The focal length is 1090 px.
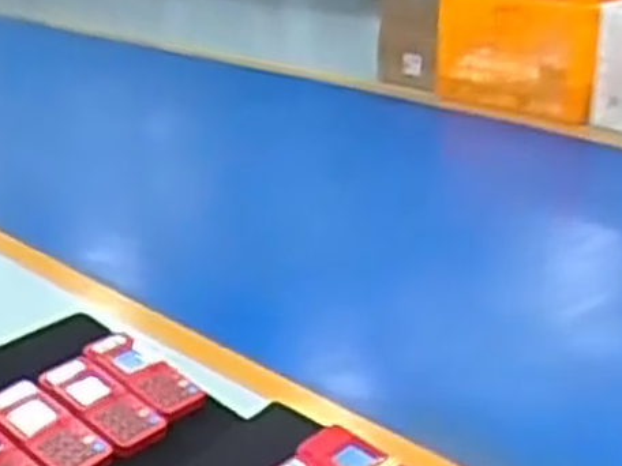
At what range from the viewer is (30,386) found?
975 mm

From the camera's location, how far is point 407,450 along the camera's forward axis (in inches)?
80.00

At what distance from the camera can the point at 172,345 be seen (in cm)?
237.6

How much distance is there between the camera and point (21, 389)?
38.37 inches

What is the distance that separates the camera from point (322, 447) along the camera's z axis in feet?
3.12

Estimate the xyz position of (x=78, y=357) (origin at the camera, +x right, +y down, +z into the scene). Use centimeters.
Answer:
(-23.0, 12.4, 105.5)

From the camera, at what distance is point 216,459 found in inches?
39.29

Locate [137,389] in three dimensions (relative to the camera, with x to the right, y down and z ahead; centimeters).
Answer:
(-16.8, 15.1, 103.4)

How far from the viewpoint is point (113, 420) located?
97.7 cm

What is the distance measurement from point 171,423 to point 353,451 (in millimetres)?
171

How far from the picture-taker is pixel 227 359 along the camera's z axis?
2323mm

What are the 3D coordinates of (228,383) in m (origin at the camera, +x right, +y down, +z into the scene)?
(-0.173, 0.316, 2.260)

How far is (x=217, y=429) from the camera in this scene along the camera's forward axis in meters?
1.02
